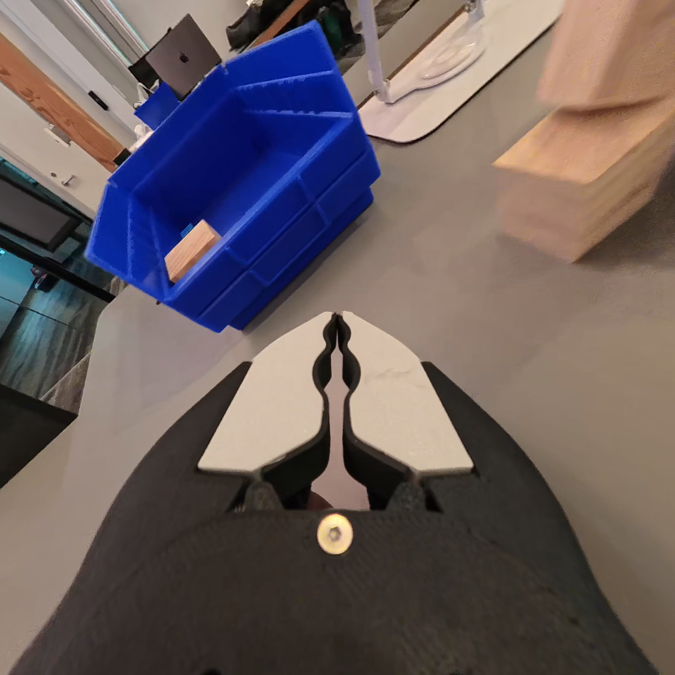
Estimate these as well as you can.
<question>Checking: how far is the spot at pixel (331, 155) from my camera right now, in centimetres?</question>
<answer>It's about 21.7 centimetres away.</answer>
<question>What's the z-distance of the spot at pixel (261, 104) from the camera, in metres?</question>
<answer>That's 0.332 metres.</answer>
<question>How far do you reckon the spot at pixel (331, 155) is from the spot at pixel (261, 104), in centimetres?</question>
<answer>~19.6 centimetres</answer>
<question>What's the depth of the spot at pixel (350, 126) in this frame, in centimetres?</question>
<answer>Around 21.1 centimetres.</answer>
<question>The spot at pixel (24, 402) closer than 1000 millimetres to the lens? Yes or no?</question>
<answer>Yes.</answer>
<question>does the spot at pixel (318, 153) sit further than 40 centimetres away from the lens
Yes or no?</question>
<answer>No.</answer>
